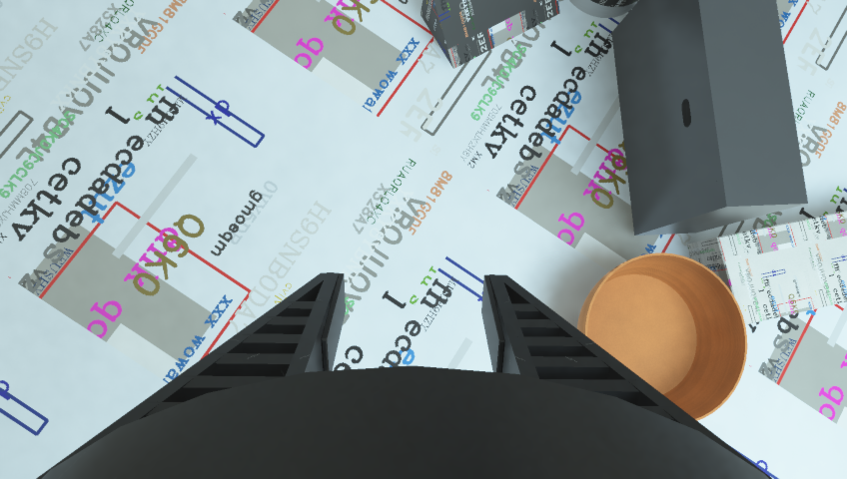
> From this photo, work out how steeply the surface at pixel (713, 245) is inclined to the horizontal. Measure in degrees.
89 deg
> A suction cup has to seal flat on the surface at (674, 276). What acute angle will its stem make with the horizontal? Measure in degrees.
18 deg
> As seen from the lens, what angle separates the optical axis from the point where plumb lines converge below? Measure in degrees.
10 deg
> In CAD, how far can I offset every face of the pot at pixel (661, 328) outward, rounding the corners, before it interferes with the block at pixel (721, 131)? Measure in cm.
1.8 centimetres
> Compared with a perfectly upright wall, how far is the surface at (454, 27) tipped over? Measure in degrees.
46 deg
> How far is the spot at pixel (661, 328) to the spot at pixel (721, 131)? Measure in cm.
14.3 centimetres
